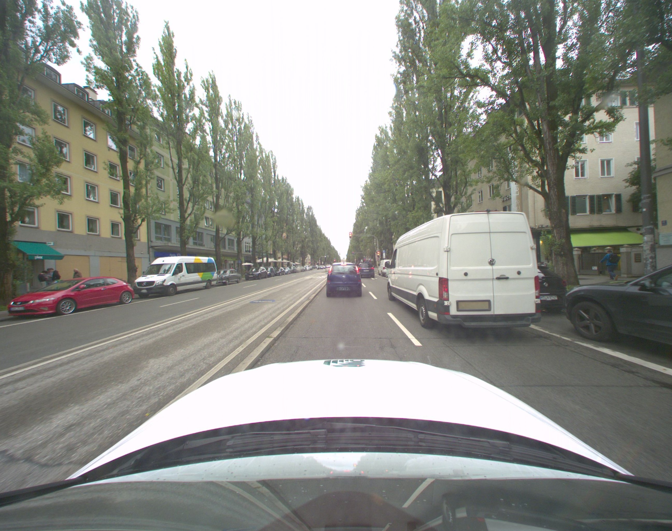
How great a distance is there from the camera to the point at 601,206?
847 inches

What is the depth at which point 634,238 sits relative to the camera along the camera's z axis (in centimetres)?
1918

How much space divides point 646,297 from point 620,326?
632 millimetres

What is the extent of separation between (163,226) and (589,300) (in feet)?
127

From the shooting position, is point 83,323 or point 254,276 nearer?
point 83,323

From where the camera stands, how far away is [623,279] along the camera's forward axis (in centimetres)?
459

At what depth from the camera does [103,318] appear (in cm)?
847

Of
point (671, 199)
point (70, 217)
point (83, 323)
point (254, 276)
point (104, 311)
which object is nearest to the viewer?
point (83, 323)

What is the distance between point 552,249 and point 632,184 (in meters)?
16.6

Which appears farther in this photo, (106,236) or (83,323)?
(106,236)

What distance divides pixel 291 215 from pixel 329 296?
223 ft

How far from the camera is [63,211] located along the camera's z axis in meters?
20.1

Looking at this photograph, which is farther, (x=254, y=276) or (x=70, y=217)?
(x=254, y=276)

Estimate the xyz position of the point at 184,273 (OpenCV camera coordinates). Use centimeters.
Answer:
(-1064, 64, 1717)

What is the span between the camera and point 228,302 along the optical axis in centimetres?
983

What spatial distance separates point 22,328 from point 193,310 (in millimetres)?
4760

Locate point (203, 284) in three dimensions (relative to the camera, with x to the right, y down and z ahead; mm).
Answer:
(-10553, 1550, 19334)

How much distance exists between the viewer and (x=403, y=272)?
7801mm

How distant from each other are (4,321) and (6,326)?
171 centimetres

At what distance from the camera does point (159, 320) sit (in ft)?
22.5

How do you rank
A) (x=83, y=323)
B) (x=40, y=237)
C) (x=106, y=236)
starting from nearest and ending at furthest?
(x=83, y=323), (x=40, y=237), (x=106, y=236)

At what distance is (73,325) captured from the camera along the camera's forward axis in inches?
292

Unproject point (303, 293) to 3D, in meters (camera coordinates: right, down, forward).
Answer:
(-1.82, 1.43, 12.22)
